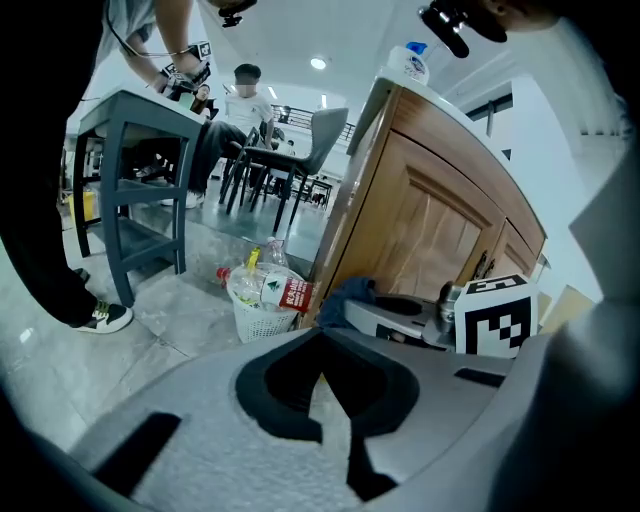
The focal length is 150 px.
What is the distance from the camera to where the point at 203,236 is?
2.002 ft

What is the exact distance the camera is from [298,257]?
0.624m

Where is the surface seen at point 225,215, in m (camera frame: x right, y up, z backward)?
(-0.574, 0.233, -0.815)

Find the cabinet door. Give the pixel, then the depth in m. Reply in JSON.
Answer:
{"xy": [429, 229], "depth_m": 0.192}

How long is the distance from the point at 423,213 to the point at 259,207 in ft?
4.567

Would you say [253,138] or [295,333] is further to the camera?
[253,138]

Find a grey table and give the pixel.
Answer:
(130,139)

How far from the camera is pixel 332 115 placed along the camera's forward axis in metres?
0.623

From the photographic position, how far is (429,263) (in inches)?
8.23

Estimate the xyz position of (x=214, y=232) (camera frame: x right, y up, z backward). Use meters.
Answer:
(-0.480, 0.097, -0.601)

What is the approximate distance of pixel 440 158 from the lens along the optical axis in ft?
0.495

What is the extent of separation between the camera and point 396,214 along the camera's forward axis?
18.4 cm

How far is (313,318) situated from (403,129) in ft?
0.993

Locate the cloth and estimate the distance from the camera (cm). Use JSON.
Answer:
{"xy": [345, 297], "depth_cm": 18.8}

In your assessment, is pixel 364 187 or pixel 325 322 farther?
pixel 325 322

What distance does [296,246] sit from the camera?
28.51 inches

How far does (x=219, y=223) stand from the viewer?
68.1 centimetres

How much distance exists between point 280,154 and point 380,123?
0.712 meters

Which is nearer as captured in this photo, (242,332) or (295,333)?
(295,333)

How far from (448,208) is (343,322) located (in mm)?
223
